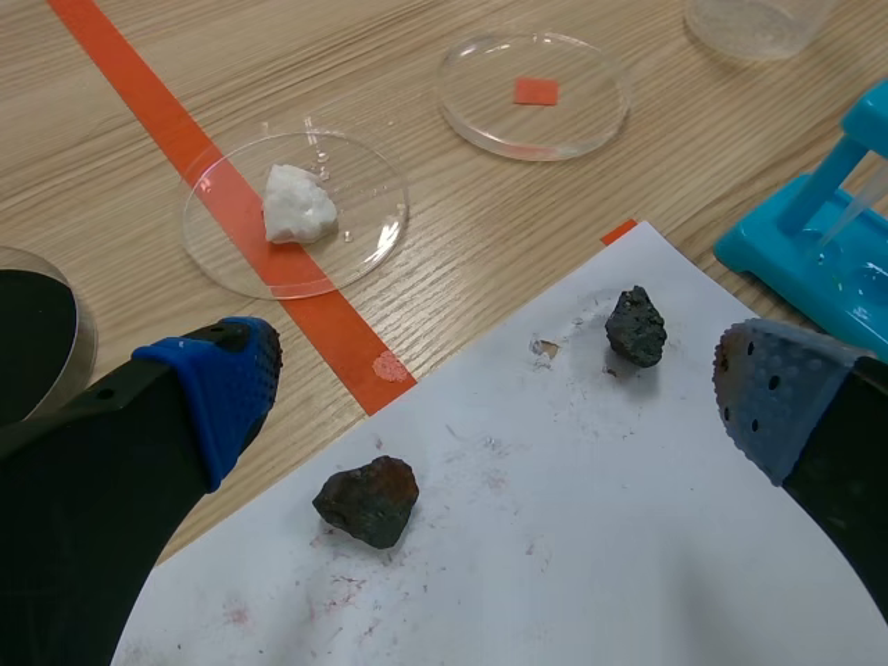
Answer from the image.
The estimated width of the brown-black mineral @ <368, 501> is 1 inch.
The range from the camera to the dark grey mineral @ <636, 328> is 7 inches.
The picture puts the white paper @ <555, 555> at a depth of 6 inches.
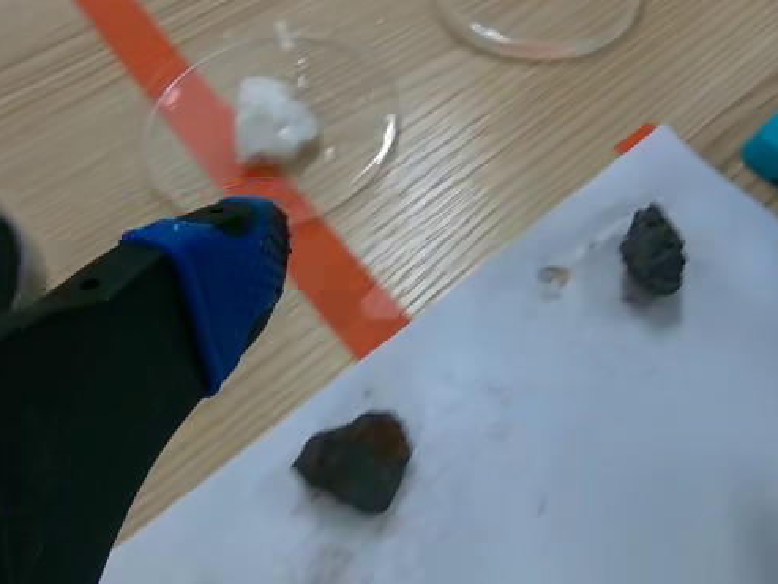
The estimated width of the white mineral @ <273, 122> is 1 inch.
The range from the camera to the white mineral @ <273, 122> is 8 inches.
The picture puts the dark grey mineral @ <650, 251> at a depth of 7 inches.
